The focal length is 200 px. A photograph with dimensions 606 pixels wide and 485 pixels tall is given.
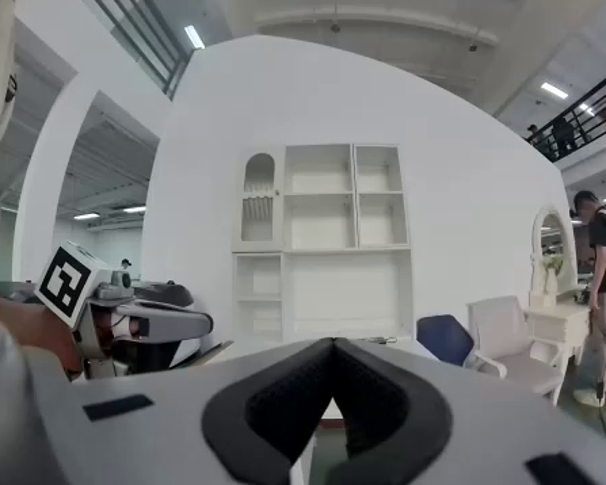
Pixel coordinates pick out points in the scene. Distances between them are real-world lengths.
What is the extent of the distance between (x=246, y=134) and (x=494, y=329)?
7.746 ft

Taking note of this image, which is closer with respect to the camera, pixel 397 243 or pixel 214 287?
pixel 397 243

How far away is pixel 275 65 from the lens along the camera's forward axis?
1.613 meters

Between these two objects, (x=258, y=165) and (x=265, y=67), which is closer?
(x=258, y=165)

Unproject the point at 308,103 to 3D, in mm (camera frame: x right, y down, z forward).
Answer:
(12, -1133, 1490)

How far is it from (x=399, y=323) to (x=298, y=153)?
1279 mm

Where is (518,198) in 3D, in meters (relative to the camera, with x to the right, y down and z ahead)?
(1.777, -0.377, 1.124)

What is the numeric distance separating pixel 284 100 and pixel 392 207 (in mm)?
1258

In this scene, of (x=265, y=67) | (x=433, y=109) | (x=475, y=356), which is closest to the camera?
(x=475, y=356)

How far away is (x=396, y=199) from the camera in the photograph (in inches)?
45.41

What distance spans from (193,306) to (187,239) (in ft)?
1.740

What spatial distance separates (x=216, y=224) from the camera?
1.470 m

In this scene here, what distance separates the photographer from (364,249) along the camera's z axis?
1050mm

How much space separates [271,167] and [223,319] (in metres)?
1.061

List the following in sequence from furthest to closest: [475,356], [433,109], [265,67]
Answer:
[265,67] → [433,109] → [475,356]

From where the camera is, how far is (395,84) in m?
1.415

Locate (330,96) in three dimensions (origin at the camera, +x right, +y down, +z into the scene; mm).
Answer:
(187, -1208, 1472)

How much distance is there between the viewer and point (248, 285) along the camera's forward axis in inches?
51.29

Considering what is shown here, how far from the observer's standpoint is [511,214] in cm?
112.4

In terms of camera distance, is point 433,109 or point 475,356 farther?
point 433,109

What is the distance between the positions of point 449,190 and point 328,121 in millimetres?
1062

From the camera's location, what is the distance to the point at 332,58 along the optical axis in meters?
1.541

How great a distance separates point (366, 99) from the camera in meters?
1.424
